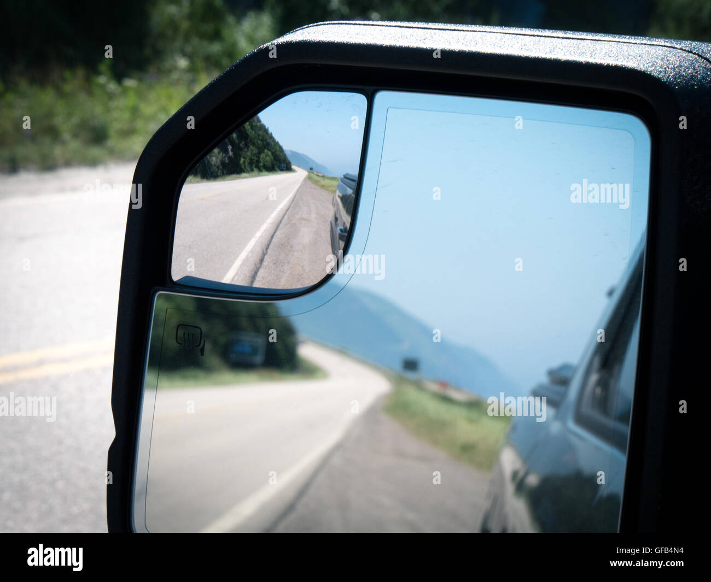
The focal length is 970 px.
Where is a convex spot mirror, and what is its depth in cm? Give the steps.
Pixel: (274, 196)
Edges: (196, 286), (360, 95)
Span in pixels = sqrt((360 - 196)^2 + (286 - 95)^2) = 252 px
Real span ≈ 9.3 cm
Depth = focal length * real span / span in pixels = 970 * 9.3 / 252 = 35.8 cm
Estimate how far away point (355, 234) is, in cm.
36.2
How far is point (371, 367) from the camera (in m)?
0.40
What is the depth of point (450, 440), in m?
0.41
